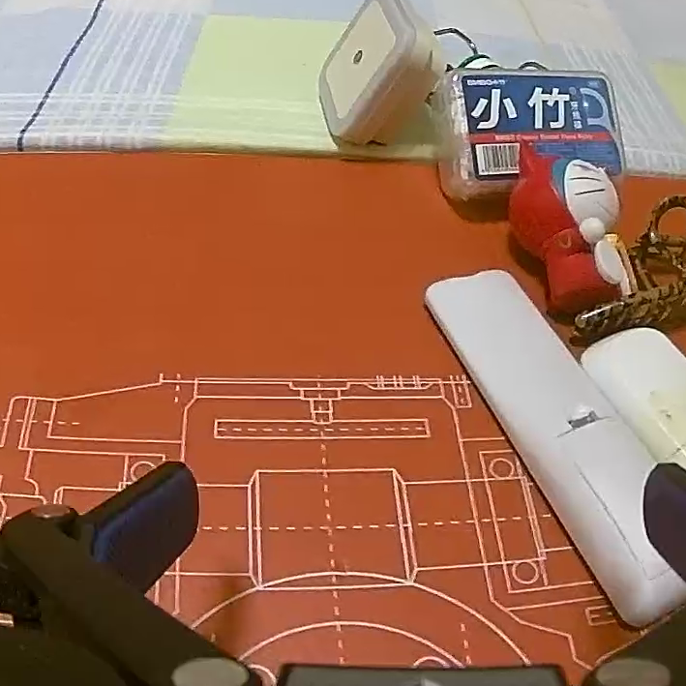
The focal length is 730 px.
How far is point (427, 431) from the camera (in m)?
0.237
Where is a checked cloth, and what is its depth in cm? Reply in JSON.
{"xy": [104, 48], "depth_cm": 36.8}
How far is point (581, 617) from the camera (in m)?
0.197
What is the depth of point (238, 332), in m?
0.252
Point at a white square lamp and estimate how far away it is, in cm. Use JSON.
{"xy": [374, 68], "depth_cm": 31.2}
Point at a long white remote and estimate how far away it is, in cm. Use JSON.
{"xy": [539, 416], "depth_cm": 23.1}
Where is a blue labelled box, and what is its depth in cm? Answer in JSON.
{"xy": [529, 126], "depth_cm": 31.0}
